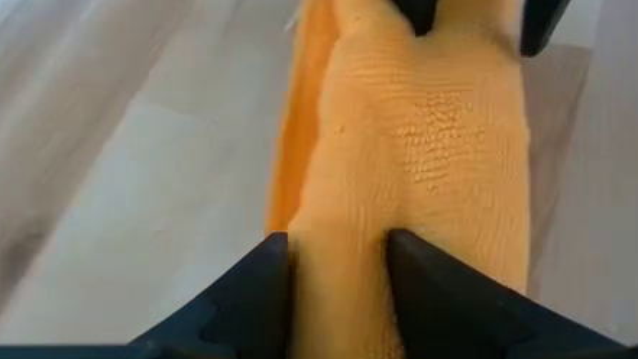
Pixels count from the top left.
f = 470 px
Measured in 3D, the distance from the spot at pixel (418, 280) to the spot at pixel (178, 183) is 3 inches.
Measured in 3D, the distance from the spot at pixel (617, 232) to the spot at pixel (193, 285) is 4 inches.
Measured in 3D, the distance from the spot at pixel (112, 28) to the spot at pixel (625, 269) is 7 inches.
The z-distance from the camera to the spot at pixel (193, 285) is 5 inches.
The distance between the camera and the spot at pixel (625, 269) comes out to 5 inches.
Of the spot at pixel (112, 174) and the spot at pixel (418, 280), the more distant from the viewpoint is the spot at pixel (112, 174).
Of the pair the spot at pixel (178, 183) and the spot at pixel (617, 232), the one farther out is the spot at pixel (178, 183).
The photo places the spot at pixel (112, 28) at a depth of 7 inches.
